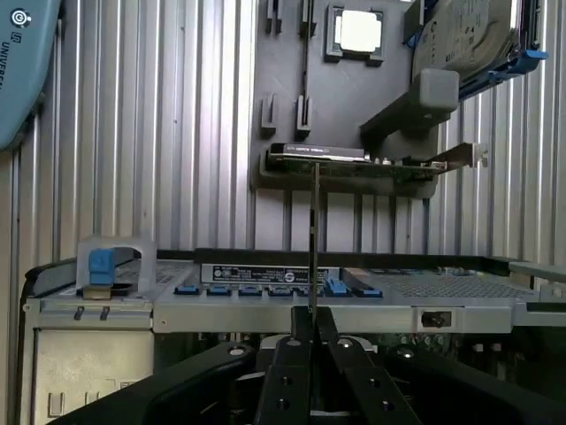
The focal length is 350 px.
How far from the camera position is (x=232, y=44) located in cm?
37.4

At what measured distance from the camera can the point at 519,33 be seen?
0.780 feet

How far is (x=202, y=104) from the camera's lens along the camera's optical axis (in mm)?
371

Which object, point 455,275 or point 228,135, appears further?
point 228,135

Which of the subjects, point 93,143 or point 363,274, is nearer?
point 363,274

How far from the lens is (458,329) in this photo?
8.71 inches

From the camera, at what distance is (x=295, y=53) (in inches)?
14.60

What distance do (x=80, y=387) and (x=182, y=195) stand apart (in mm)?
208

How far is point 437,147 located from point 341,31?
0.535 ft

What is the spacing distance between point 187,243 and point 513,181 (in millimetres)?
386

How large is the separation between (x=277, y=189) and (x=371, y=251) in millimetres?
128

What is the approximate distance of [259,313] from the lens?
0.679 feet

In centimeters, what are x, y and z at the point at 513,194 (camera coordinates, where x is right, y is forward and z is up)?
(27.6, 41.2, 2.7)

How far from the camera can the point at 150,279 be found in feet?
0.764

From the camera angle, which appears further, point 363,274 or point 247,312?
point 363,274

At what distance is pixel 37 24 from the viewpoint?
0.312m

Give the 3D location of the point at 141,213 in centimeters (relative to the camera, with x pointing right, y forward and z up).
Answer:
(-14.7, 36.3, 0.3)

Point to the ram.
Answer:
(315, 240)
